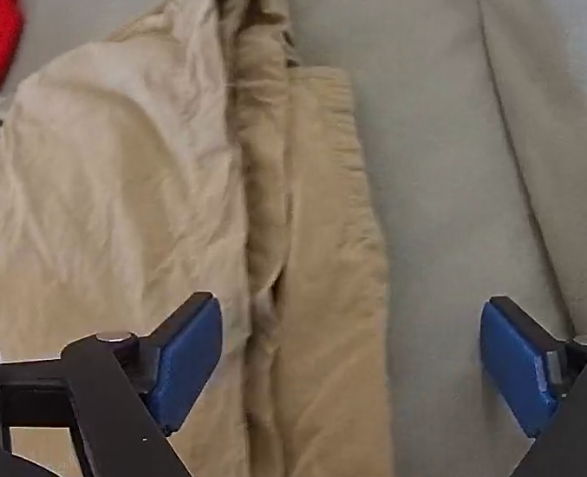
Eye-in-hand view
What's the z-distance of pixel column 313, row 187 from the camera?
[A] 1.9 centimeters
[B] 8.4 centimeters
[C] 4.0 centimeters
[D] 17.6 centimeters
[D]
how far away is pixel column 273, row 297 from the camera in this shot
[A] 16.7 centimeters
[B] 24.0 centimeters
[A]
If I'm looking through this camera, how far away is pixel column 146, row 359?
[A] 5.7 centimeters
[B] 10.5 centimeters
[B]
